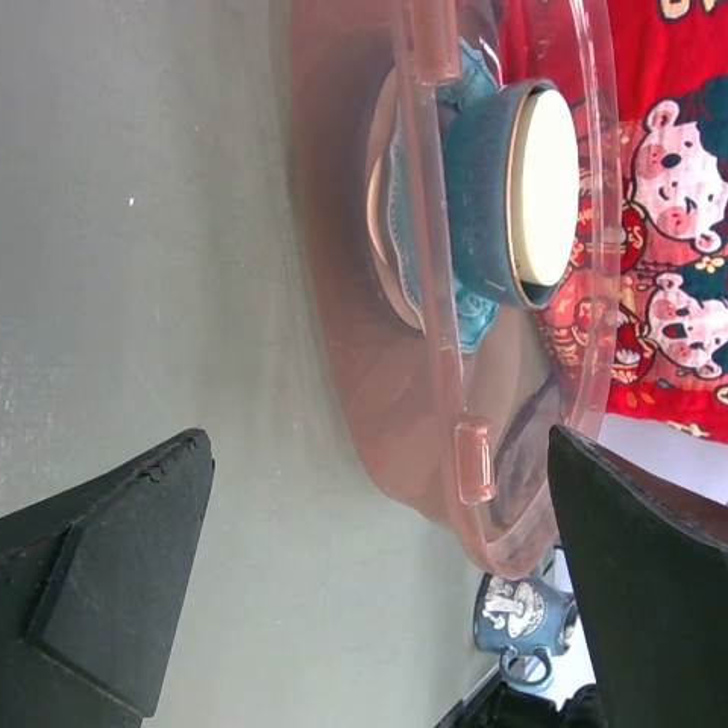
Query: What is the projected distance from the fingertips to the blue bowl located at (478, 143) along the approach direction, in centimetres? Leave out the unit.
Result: 22.1
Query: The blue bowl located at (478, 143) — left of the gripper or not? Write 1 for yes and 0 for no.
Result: 0
